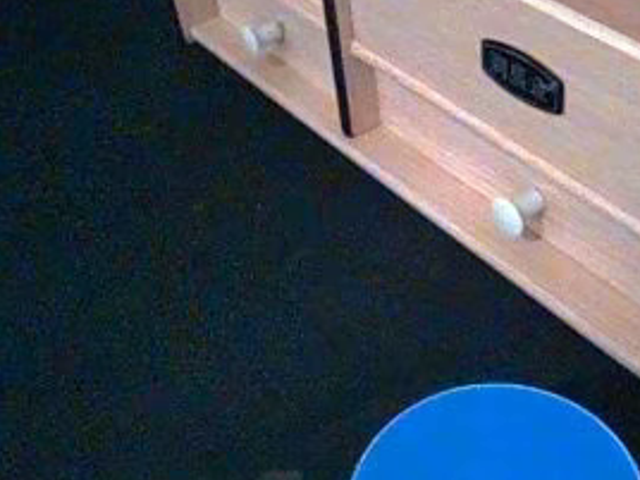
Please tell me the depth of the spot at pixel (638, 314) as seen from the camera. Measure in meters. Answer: 0.252 meters.
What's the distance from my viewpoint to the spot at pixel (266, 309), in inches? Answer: 11.2 inches.
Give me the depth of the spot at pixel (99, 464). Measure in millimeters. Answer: 255 millimeters.
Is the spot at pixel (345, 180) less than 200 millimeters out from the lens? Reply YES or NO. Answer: NO.
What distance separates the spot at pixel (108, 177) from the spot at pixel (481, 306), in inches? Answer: 5.7 inches.
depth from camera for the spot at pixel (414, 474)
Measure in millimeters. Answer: 150 millimeters.
